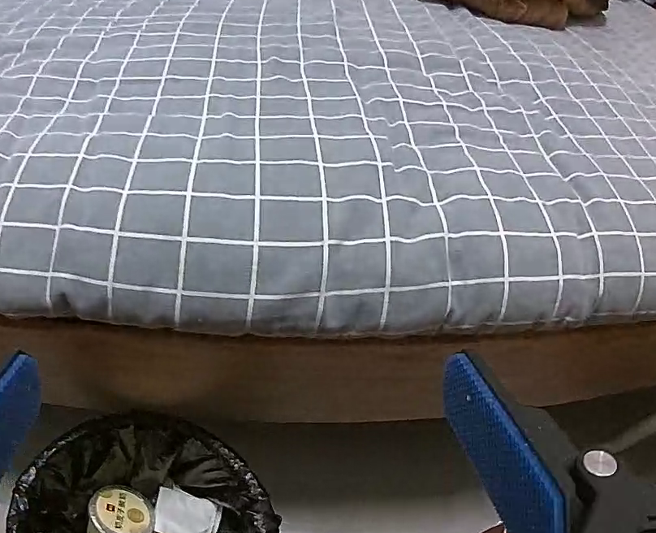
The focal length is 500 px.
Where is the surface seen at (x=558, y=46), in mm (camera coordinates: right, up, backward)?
(363, 316, -650)

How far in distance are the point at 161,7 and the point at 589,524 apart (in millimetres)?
733

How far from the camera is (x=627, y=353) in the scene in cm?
50.1

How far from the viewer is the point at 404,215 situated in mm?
379

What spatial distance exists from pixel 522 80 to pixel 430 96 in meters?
0.151

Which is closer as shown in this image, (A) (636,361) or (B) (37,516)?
(B) (37,516)

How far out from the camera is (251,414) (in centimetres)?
51.2

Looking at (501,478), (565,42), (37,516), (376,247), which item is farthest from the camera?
(565,42)

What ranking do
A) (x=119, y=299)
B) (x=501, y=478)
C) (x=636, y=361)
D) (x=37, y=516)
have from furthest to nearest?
(x=636, y=361) > (x=37, y=516) > (x=119, y=299) > (x=501, y=478)

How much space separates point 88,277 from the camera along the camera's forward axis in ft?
1.066

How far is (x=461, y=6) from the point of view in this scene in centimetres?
72.9

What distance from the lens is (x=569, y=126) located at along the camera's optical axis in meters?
0.503

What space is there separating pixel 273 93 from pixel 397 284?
23.7cm

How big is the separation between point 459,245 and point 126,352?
29.1 cm

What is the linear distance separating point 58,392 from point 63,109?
0.985ft

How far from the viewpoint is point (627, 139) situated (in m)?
0.496

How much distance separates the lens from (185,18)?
0.585 meters

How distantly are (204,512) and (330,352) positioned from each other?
30.4 cm

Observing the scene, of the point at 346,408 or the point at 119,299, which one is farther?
the point at 346,408

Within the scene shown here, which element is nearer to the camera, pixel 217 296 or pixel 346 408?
pixel 217 296

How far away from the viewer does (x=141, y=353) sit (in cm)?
40.8

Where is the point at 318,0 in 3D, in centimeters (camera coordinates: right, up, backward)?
(-0.3, 39.9, -68.1)

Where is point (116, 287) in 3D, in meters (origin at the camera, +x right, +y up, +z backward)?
(-0.146, -0.016, -0.327)
